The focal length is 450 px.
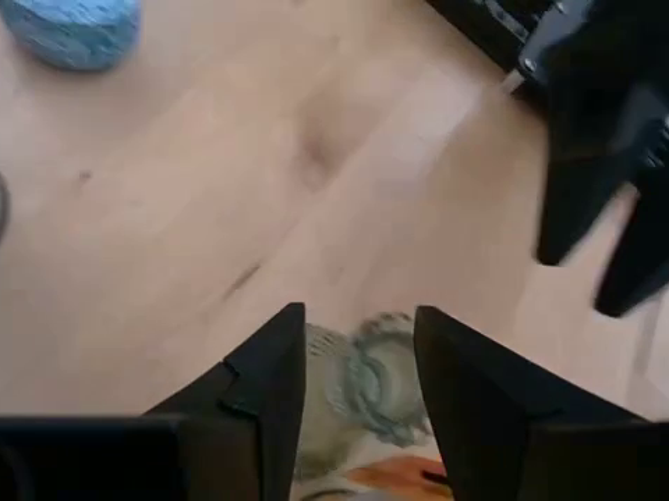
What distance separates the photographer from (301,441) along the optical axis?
0.204m

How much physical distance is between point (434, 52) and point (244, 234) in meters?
0.222

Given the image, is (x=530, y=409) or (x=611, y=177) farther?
(x=611, y=177)

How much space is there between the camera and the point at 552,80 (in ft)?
0.577

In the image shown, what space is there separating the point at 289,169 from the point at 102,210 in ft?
0.325

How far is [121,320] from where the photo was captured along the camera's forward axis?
0.192m

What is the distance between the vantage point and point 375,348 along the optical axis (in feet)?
0.772

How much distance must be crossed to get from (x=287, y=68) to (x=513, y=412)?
0.264 m

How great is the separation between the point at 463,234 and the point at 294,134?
123 mm

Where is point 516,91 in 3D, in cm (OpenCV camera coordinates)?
(14.6, -12.8, 36.8)

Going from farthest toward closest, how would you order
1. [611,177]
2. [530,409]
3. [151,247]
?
[151,247], [611,177], [530,409]

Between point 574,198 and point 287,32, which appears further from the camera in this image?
point 287,32

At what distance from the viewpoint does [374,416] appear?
0.221 meters

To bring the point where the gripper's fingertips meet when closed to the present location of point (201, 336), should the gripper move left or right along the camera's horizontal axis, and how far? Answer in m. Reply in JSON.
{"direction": "left", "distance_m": 0.068}

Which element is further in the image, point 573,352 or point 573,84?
point 573,352

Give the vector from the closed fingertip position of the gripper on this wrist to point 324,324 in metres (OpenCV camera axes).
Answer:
(-0.013, 0.019, 0.120)

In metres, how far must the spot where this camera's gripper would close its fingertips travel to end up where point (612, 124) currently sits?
0.110

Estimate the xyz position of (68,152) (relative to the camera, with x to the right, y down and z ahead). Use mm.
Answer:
(-125, -46, 208)

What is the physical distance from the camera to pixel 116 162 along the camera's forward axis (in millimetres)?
216

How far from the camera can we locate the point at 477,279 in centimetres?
28.2

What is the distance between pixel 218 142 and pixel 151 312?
0.323 ft

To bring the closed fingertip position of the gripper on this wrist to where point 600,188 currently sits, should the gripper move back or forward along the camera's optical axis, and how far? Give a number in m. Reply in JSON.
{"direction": "forward", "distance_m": 0.040}

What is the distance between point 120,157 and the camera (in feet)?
0.715

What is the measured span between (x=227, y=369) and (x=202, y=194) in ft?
0.562

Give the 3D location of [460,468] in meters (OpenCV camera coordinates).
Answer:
(0.022, 0.039, 0.081)

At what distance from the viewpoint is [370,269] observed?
25.3cm

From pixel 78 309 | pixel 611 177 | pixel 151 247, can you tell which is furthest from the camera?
pixel 151 247
